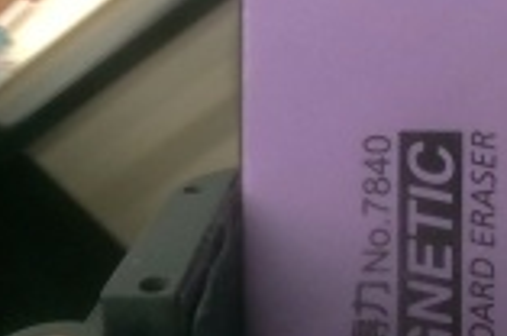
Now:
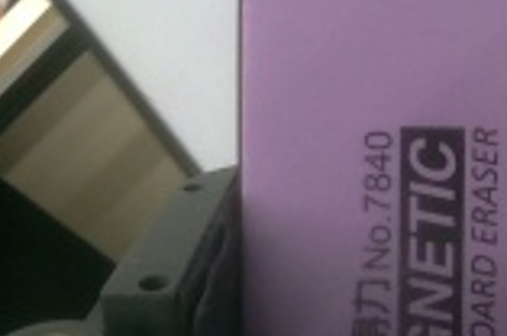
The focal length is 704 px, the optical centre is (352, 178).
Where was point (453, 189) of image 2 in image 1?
moved
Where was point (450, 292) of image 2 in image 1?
moved
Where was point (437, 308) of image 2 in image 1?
moved
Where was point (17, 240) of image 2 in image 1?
[53, 231]
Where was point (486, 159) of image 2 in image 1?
moved
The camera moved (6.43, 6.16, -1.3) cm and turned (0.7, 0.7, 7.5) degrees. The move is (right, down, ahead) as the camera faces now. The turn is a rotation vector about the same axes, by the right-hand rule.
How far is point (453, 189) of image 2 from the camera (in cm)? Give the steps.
Match in image 1: it moved, so can't triangulate
Estimated depth ≈ 9.1 cm
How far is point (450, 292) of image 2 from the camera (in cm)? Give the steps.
Match in image 1: it moved, so can't triangulate
Estimated depth ≈ 9.2 cm
